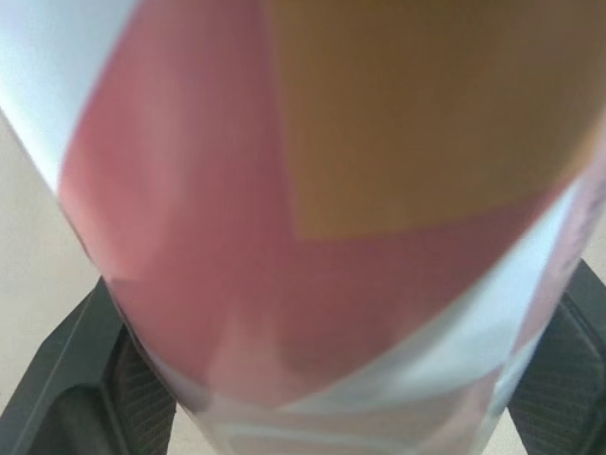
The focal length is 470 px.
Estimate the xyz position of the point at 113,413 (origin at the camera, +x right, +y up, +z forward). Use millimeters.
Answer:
(-25, -24, 61)

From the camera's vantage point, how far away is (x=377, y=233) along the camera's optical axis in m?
0.047

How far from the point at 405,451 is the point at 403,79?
0.048 metres

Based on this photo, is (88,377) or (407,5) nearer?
(407,5)

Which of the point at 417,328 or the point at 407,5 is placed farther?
the point at 417,328

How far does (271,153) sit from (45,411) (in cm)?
4.3

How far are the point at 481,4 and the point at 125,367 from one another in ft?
0.192

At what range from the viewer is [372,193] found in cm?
4.5

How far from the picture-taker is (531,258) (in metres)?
0.055

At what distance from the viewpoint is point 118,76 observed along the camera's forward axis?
1.64 inches

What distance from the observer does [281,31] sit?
0.037 m

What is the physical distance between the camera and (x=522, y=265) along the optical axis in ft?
0.180

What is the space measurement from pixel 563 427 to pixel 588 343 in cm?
1.3

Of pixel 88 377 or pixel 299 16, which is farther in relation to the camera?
pixel 88 377

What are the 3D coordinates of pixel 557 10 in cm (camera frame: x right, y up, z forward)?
(2.0, 1.7, 3.7)

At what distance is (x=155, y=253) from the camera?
54 mm

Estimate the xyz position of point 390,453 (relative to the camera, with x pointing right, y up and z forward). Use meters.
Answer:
(0.011, -0.029, 0.062)

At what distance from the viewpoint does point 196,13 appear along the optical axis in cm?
3.7

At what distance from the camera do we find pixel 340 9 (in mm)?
36
